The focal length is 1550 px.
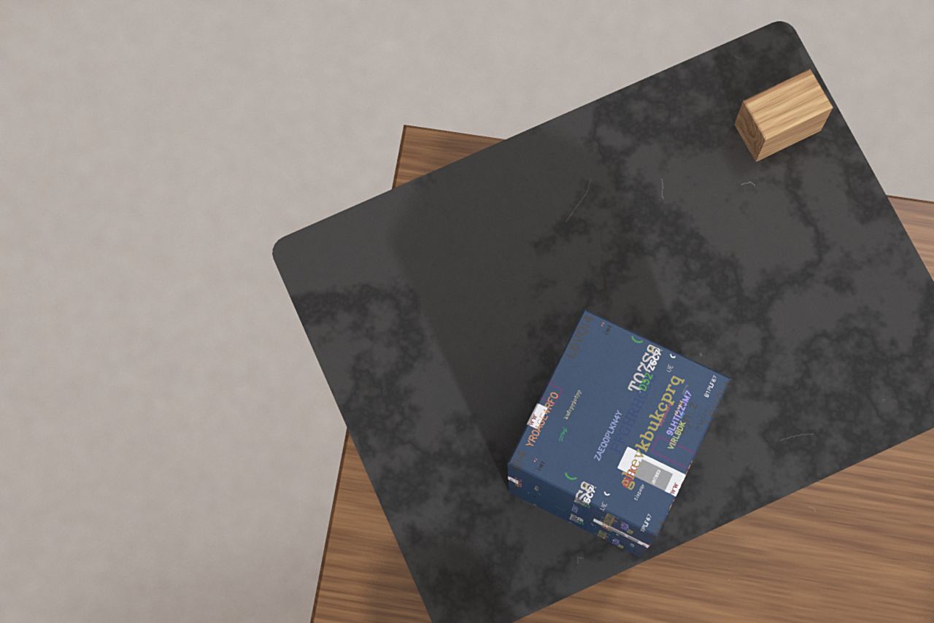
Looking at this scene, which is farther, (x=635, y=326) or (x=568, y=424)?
(x=635, y=326)

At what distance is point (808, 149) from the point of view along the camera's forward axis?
0.808m

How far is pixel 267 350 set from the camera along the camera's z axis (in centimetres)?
155.2

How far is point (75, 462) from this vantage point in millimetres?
1531

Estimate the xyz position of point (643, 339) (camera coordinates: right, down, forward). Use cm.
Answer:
(7.8, 1.2, 68.5)

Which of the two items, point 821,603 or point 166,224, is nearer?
point 821,603

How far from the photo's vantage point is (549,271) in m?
0.797

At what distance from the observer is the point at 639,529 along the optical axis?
0.671m

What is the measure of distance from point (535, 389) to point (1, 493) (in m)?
0.903

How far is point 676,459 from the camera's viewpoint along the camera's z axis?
672mm

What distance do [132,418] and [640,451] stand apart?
959mm

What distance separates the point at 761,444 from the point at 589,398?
13.4 centimetres

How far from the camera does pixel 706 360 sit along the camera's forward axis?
2.569 feet

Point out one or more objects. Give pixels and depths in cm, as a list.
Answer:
- box (614,432): 67.5 cm

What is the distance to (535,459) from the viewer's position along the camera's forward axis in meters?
0.674

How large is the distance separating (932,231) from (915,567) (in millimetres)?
172

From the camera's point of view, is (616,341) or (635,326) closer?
(616,341)

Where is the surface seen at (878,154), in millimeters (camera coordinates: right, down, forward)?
(419, -160, 1581)
